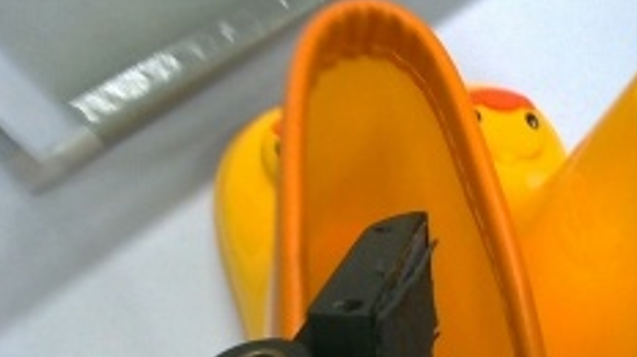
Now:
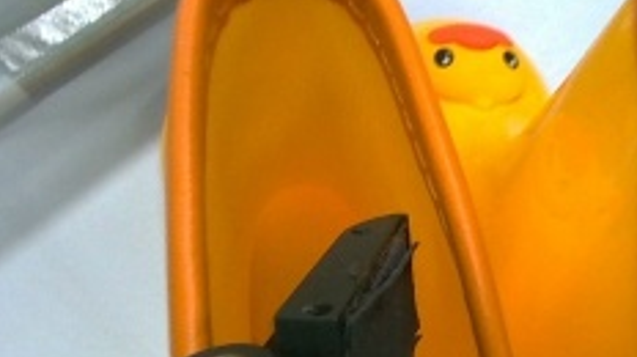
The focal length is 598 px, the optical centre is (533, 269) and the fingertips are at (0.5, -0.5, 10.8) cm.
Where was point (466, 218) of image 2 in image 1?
[510, 241]
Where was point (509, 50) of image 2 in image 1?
[530, 112]
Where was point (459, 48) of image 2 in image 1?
[486, 109]
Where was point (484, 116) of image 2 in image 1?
[507, 170]
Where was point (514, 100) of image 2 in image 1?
[535, 156]
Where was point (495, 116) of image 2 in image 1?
[517, 170]
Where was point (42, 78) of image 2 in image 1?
[117, 129]
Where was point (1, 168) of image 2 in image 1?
[73, 207]
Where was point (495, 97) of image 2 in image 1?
[517, 153]
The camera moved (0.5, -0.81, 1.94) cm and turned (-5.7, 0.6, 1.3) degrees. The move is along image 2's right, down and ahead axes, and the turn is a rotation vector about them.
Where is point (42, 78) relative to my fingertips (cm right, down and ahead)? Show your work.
Match in image 1: (117, 129)
Lens distortion: small
Without the rotation = (117, 129) rotated by (5.7, -0.6, -1.3) degrees = (92, 73)
Parallax in x = 92 − 42 = 50 px
Pixels from centre = 92 − 533 = -441 px
Depth = (focal length × move right − pixels from centre × move ahead) / parallax = (598 × 0.5 − (-441) × 1.94) / 50 = (299 − (-855.54)) / 50 = 1154.54 / 50 = 23.1 cm
Right of the camera ≈ -19.2 cm
Down from the camera ≈ -7.5 cm
From the fingertips = (right, down, depth) − fingertips = (-19.2, -7.5, 23.1) − (0.5, -0.5, 10.8) = (-19.7, -7.0, 12.3) cm
Between the fingers? no
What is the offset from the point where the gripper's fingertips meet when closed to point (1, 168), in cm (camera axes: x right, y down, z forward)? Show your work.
Match in image 1: (73, 207)
Lens distortion: small
Without the rotation = (73, 207) rotated by (5.7, -0.6, -1.3) degrees = (54, 156)
Parallax in x = 54 − 1 = 53 px
Pixels from centre = 54 − 533 = -479 px
Depth = (focal length × move right − pixels from centre × move ahead) / parallax = (598 × 0.5 − (-479) × 1.94) / 53 = (299 − (-929.26)) / 53 = 1228.26 / 53 = 23.2 cm
Right of the camera ≈ -20.9 cm
Down from the camera ≈ -4.0 cm
From the fingertips = (right, down, depth) − fingertips = (-20.9, -4.0, 23.2) − (0.5, -0.5, 10.8) = (-21.4, -3.5, 12.4) cm
Between the fingers? no
